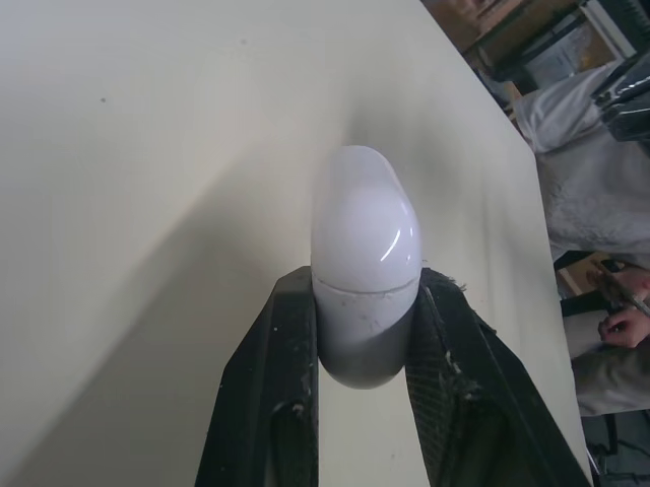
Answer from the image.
depth separation the spot at x=441, y=340 to the spot at x=409, y=114 = 24 centimeters
the spot at x=408, y=99 observed depth = 32 centimeters
camera depth of the spot at x=347, y=95 = 25 centimeters
camera-to-spot at x=106, y=303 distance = 10 centimeters
the spot at x=409, y=114 ↔ the spot at x=441, y=340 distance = 27 centimeters
the spot at x=367, y=220 depth estimate = 7 centimeters
d(the spot at x=347, y=95, the spot at x=367, y=220) = 20 centimeters
